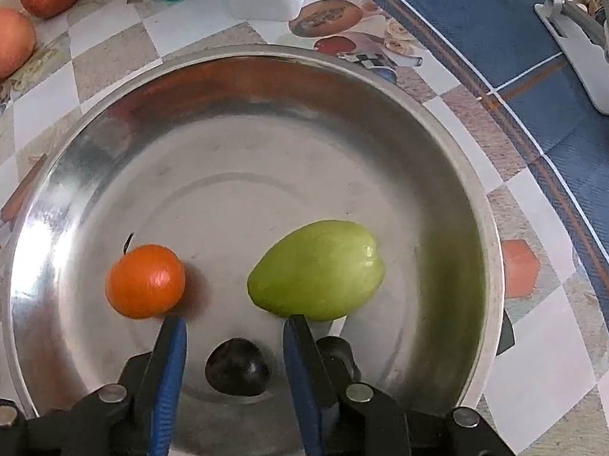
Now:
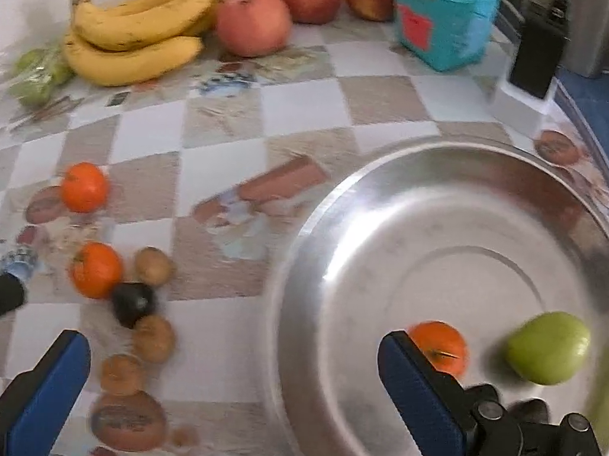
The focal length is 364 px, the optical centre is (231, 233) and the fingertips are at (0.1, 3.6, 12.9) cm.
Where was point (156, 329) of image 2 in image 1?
out of view
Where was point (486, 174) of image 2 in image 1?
[202, 90]
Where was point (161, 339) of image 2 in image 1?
out of view
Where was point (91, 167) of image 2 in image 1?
out of view
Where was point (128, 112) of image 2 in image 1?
out of view
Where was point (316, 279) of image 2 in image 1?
[47, 277]
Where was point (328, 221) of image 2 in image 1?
[42, 216]
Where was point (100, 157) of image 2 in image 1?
out of view
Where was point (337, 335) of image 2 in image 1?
[86, 322]
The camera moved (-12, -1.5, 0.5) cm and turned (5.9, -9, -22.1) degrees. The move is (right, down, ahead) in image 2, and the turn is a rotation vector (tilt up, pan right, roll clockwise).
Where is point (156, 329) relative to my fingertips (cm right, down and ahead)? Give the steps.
In image 1: out of view, so can't triangulate
Depth ≈ 18.7 cm
Right of the camera ≈ -4.0 cm
Down from the camera ≈ 5.2 cm
From the fingertips = (right, down, depth) − fingertips = (-4.0, 5.2, 18.7) − (0.1, 3.6, 12.9) = (-4.1, 1.6, 5.8) cm
Between the fingers? no
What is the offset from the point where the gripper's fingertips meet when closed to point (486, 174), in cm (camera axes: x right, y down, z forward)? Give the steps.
In image 1: (202, 90)
Lens distortion: too large to triangulate
Depth ≈ 18.5 cm
Right of the camera ≈ 16.0 cm
Down from the camera ≈ -3.7 cm
From the fingertips = (right, down, depth) − fingertips = (16.0, -3.7, 18.5) − (0.1, 3.6, 12.9) = (15.9, -7.3, 5.6) cm
Between the fingers? no
